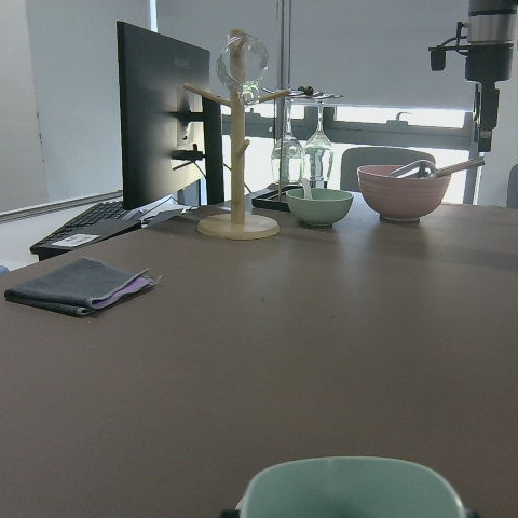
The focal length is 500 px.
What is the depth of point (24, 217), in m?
1.380
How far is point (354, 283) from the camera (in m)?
0.683
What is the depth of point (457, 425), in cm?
39.0
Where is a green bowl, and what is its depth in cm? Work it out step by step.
Position in the image: (328, 205)
Edges: (289, 207), (350, 207)
Size in the image = 350 - 289 = 61 px
Actual size ≈ 11.7 cm
Distance = focal length × actual size / size in the image = 500 × 11.7 / 61 = 95.9 cm
